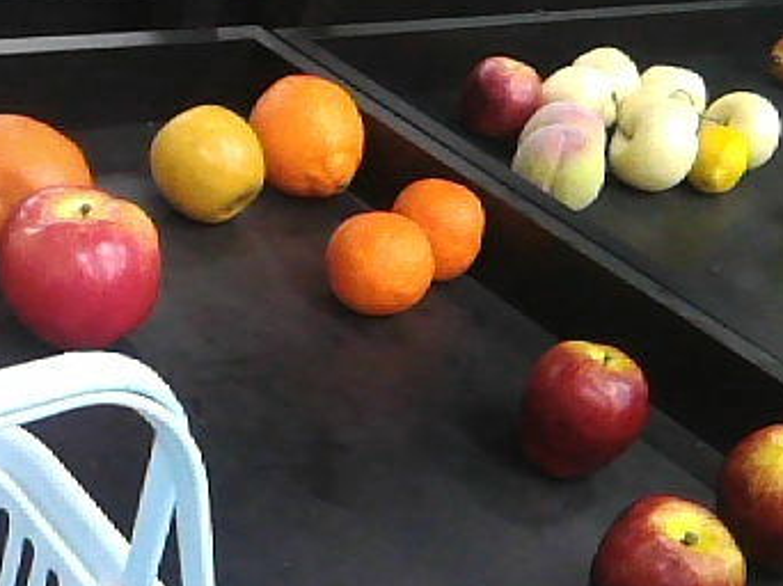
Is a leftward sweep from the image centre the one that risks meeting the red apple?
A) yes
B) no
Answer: A
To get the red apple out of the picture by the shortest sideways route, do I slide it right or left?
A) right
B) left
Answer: B
